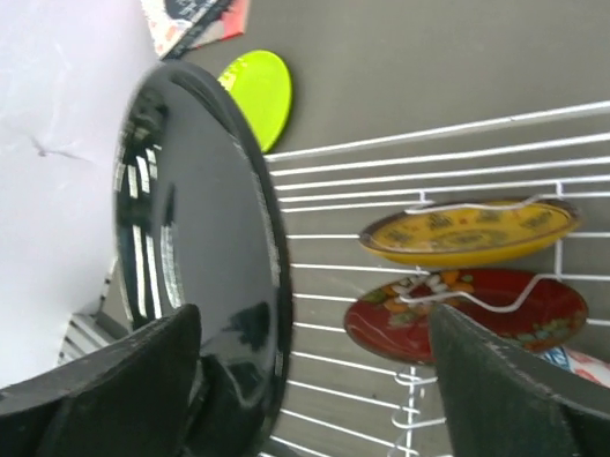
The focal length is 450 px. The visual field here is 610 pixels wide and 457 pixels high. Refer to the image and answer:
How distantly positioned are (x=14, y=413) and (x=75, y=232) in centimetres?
78.7

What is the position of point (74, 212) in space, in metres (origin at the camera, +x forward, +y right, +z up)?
(0.762, -0.379, 0.025)

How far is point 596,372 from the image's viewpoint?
0.23 m

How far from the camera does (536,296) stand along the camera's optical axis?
11.60 inches

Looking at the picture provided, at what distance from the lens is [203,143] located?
0.538ft

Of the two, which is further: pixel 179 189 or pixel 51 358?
pixel 51 358

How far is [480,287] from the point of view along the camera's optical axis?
1.088ft

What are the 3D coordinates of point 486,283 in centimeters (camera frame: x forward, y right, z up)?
(33.5, 13.8, -4.2)

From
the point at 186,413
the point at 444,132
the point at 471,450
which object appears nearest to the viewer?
the point at 471,450

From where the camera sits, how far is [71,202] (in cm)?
75.4

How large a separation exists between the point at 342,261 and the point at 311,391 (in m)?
0.14

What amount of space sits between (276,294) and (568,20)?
38.4 cm

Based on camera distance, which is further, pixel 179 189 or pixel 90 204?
pixel 90 204

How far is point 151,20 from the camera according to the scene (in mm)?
728

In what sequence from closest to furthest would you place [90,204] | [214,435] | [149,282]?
[214,435]
[149,282]
[90,204]

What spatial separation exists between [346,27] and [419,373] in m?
0.38

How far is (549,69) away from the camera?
1.220 ft

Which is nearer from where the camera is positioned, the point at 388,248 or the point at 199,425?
the point at 199,425

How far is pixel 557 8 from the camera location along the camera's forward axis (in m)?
0.38

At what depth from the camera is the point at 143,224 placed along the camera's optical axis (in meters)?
0.21

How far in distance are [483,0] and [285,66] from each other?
240mm

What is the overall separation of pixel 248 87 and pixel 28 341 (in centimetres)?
55.8

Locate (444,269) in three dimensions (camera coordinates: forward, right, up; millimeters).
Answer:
(382, 120, -35)
